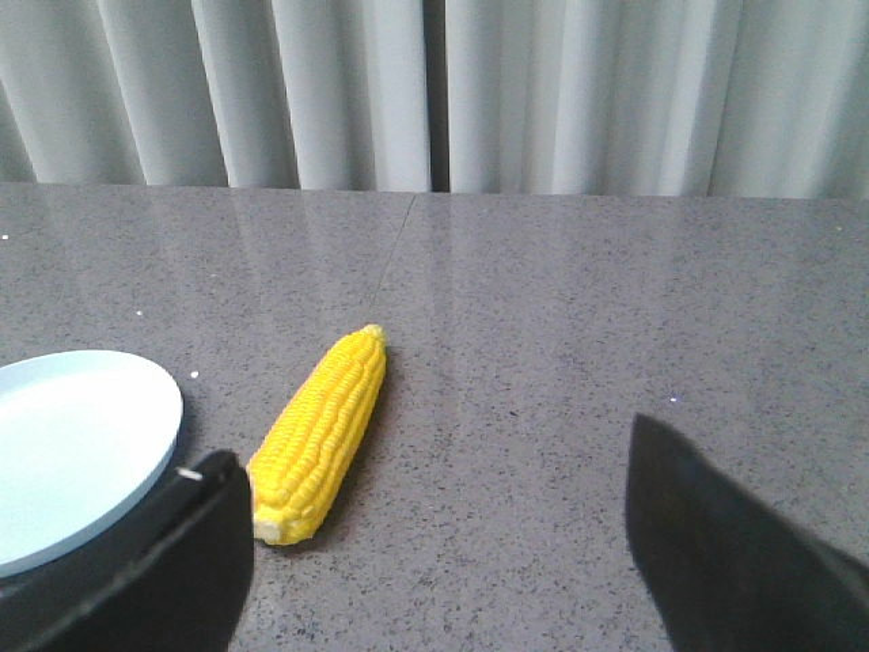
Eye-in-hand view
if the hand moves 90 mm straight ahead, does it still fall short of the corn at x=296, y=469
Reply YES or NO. YES
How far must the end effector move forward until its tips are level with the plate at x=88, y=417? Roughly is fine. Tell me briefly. That'd be 295 mm.
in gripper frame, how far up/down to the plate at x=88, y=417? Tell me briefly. Go 153 mm down.
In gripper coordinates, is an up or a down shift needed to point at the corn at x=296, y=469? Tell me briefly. It's down.
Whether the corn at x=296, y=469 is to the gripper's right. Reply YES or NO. NO
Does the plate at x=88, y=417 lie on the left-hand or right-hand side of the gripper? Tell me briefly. Easy: left.
